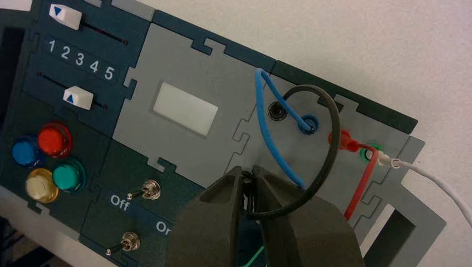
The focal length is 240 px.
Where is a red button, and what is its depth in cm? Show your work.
Location: (54, 138)
Edges: (54, 122), (54, 157)
Apparent span = 157 - 122 = 35 px
Actual span ≈ 3.0 cm
Distance from the camera = focal length * actual span / apparent span = 240 * 3.0 / 35 = 20.6 cm
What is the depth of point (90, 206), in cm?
21.1
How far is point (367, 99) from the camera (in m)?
0.153
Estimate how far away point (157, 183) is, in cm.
19.3
